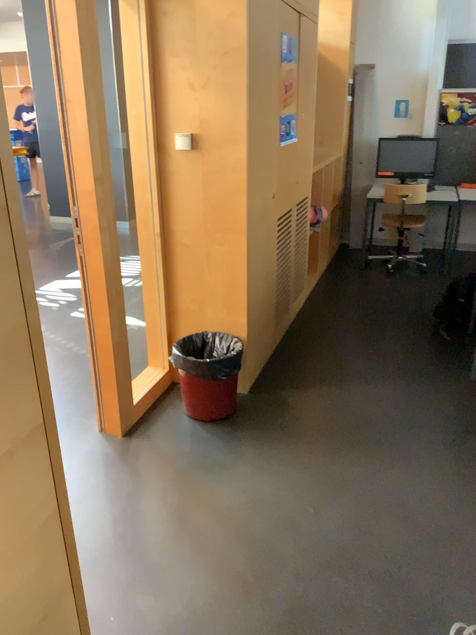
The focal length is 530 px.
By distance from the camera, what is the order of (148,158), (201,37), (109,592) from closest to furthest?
(109,592)
(201,37)
(148,158)

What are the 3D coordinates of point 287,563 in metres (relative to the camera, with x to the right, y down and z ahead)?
(0.18, 0.91, 1.90)

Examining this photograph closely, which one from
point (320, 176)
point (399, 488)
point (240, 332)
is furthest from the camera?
point (320, 176)

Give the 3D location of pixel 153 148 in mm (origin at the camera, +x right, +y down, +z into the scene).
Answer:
(-422, -819, 2678)

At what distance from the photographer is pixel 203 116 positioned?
256cm

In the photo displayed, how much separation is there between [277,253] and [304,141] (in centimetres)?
81

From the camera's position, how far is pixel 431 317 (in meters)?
3.98

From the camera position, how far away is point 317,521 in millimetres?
2086

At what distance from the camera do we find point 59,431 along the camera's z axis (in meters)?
2.63

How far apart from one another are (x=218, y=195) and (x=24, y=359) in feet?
5.59

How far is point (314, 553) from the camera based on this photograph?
1939 mm

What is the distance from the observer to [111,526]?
6.77 feet

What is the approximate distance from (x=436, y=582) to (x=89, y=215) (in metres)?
1.93

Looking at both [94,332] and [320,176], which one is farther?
[320,176]

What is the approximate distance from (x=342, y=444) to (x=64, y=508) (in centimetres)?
149

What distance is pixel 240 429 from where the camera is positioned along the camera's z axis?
269 cm

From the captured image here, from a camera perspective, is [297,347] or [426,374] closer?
[426,374]

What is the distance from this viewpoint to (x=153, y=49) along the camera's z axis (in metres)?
2.50

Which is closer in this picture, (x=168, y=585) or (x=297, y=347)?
(x=168, y=585)

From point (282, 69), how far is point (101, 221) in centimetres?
156

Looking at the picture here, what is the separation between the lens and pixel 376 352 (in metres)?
3.52

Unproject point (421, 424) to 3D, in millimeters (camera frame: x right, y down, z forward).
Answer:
(950, 585, 2721)

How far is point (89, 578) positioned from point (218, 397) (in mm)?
1100
